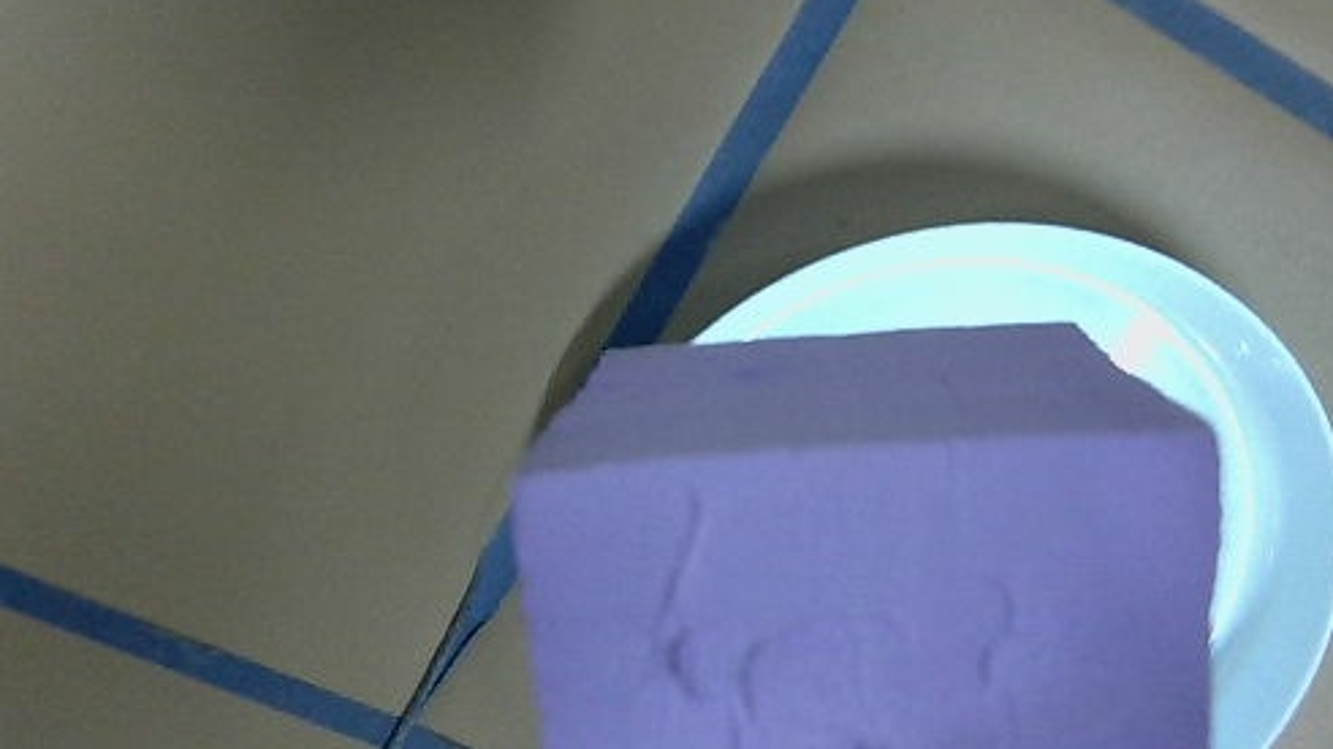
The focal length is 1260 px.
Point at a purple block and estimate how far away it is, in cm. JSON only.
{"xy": [875, 641], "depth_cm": 10.8}
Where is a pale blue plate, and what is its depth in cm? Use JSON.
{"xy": [1271, 492], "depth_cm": 31.2}
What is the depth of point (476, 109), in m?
0.261
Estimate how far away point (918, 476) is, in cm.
10.6
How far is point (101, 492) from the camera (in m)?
0.278
